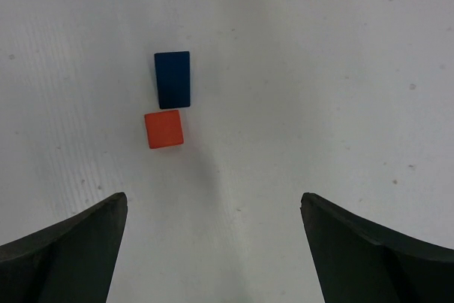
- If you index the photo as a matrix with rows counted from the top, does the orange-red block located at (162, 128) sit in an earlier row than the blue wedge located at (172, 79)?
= no
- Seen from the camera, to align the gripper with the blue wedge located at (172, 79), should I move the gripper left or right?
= left
